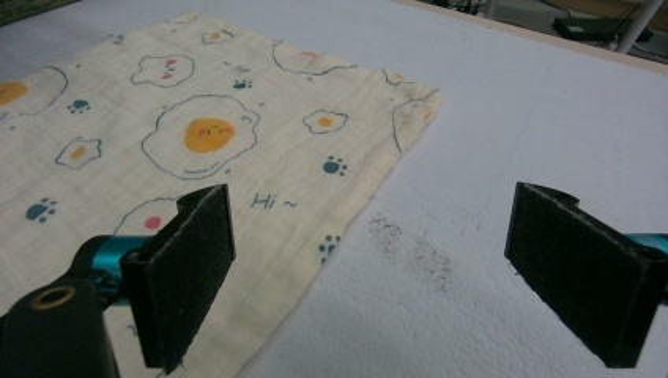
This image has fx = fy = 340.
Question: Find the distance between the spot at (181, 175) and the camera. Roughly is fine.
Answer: 208 mm.

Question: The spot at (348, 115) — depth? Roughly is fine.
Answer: 250 mm.

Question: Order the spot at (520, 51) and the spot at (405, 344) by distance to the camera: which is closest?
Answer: The spot at (405, 344).

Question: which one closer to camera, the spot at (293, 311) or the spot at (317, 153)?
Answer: The spot at (293, 311).

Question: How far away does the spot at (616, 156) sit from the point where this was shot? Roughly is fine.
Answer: 226 mm.

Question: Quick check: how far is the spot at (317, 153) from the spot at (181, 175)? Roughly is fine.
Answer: 85 mm.

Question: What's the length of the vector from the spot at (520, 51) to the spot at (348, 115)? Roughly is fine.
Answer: 197 mm.

